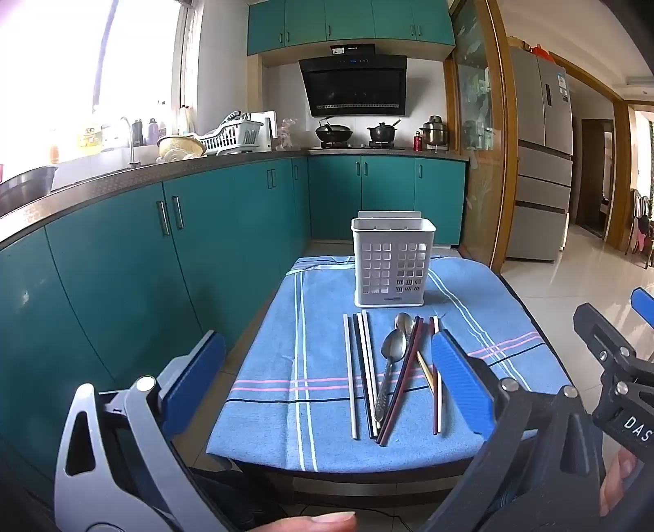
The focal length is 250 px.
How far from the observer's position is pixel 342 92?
1.88 m

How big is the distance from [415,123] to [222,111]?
1705mm

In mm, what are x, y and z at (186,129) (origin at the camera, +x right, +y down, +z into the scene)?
(-871, -806, 1229)

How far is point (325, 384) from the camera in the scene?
30.8 centimetres

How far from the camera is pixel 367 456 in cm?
20.7

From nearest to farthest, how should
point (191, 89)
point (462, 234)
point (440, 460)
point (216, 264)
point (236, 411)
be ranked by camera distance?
1. point (440, 460)
2. point (236, 411)
3. point (216, 264)
4. point (191, 89)
5. point (462, 234)

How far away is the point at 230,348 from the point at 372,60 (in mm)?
2221

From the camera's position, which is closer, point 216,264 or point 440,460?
point 440,460

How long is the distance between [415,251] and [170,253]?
62.6cm

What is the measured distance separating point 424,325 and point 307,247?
65.50 inches

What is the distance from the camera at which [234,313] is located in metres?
0.97

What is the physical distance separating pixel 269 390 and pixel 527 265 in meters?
2.21

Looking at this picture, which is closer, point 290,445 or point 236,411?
point 290,445

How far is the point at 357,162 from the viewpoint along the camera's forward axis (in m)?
1.83

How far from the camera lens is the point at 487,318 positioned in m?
0.40

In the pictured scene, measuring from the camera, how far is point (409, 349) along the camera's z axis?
1.149 ft

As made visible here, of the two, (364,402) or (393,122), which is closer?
(364,402)

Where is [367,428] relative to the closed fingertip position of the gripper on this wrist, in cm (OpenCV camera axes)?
(4.7, 16.0, 11.2)

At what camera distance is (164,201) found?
56.8cm

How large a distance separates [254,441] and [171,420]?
0.23 metres

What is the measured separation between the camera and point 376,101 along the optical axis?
1917 millimetres

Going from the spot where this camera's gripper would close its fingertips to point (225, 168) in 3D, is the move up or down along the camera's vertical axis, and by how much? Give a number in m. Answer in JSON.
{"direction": "up", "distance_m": 0.375}

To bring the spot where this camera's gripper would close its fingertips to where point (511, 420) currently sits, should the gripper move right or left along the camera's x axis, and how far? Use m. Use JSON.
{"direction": "right", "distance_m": 0.055}

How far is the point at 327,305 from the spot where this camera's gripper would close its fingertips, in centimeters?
35.9

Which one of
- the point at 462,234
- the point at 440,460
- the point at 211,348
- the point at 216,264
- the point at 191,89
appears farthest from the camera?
the point at 462,234

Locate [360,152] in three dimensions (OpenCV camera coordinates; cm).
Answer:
(25.1, -81.6, 179.3)

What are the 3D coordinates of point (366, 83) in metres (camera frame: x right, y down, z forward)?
(0.337, -1.520, 1.767)
